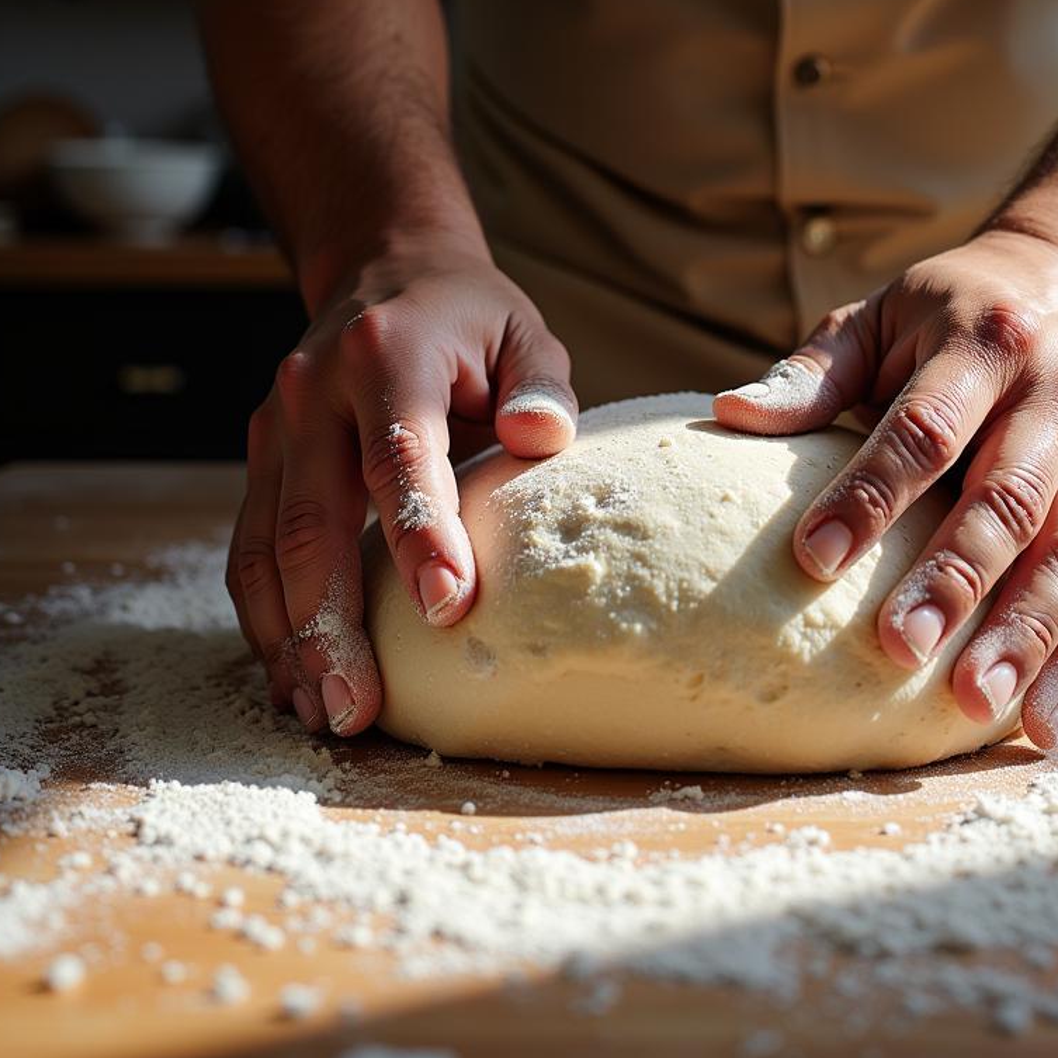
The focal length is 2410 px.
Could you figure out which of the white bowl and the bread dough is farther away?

The white bowl.

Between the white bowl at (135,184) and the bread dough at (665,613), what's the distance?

4.9 feet.

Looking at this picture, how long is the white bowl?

0.5 feet.

